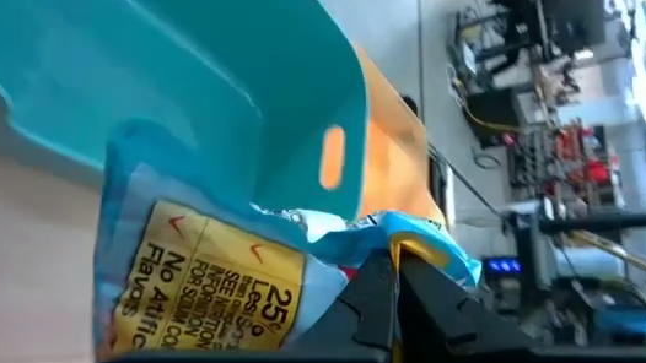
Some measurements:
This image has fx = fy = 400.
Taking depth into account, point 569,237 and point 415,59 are 230.8 cm apart.
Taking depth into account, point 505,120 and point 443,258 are 425.8 cm apart.
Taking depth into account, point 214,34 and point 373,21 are 245.6 cm apart.
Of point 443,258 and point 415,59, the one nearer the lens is point 443,258.
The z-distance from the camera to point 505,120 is 390.1 cm.
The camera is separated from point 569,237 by 110.5 cm.
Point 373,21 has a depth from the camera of 258.5 cm.
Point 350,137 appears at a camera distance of 35.9 cm.
